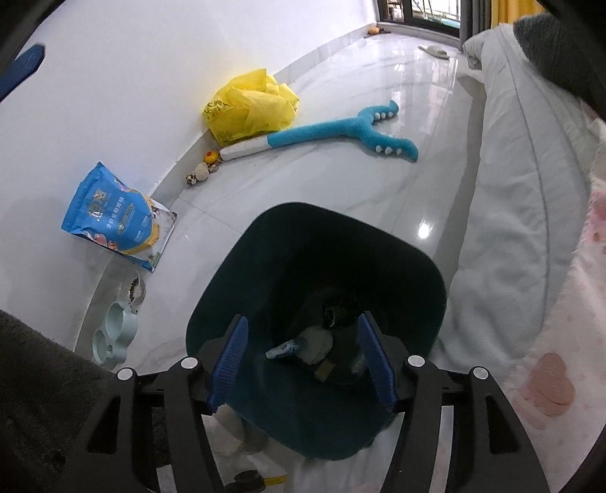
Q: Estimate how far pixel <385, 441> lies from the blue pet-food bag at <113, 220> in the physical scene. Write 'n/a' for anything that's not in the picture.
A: about 737 mm
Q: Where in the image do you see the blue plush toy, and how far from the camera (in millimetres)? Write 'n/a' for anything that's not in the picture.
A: <341, 131>, 635 mm
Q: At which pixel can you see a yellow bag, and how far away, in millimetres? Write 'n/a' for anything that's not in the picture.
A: <249, 106>, 611 mm
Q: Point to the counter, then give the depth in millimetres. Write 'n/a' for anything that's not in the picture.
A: n/a
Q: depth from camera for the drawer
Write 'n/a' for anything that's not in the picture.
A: n/a
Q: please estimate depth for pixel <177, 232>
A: about 676 mm
